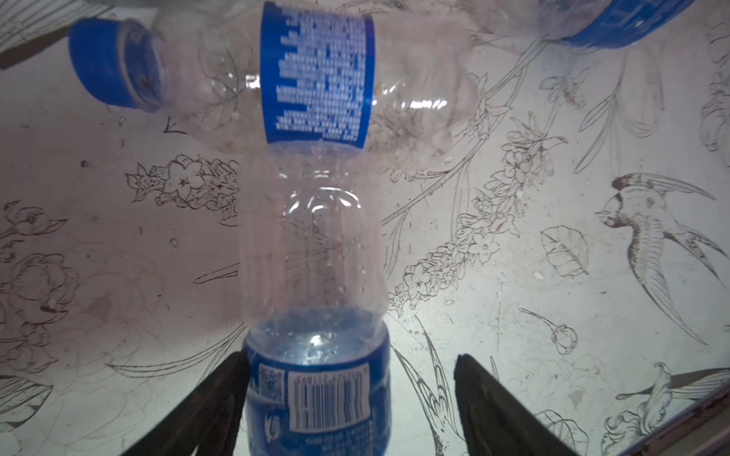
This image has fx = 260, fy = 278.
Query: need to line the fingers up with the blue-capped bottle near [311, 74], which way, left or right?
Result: Left.
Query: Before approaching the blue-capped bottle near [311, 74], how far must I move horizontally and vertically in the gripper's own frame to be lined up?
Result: Left: 1.5 cm and up: 9.1 cm.
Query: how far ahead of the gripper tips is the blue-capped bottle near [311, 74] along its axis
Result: 4.1 cm.
